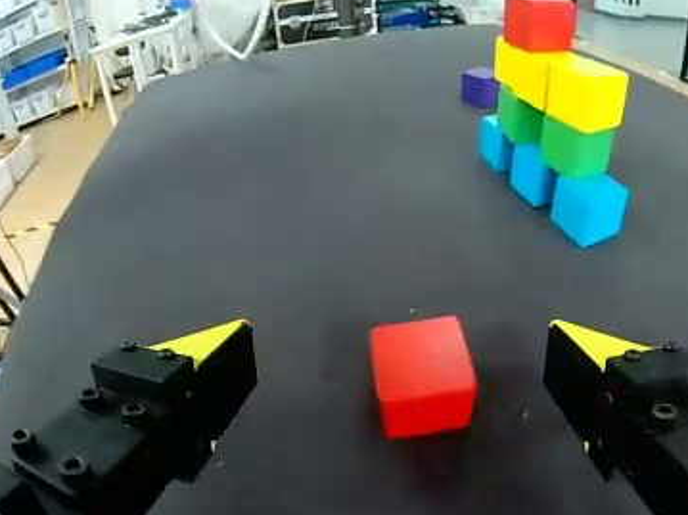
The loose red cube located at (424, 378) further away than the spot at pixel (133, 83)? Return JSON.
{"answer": false}
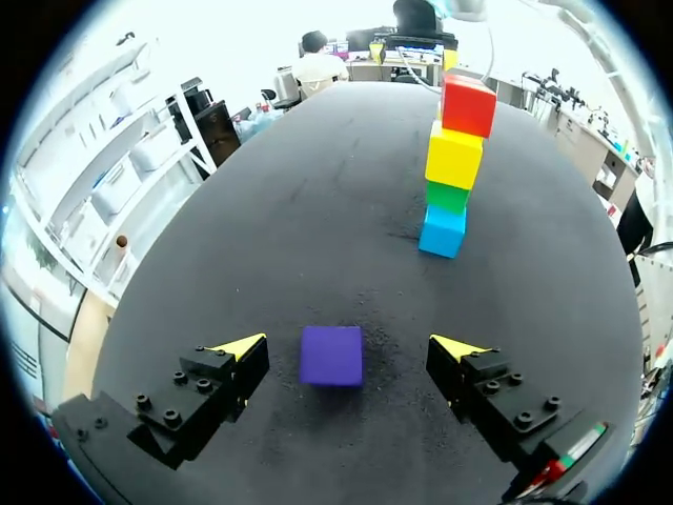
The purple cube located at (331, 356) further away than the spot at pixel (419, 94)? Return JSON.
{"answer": false}
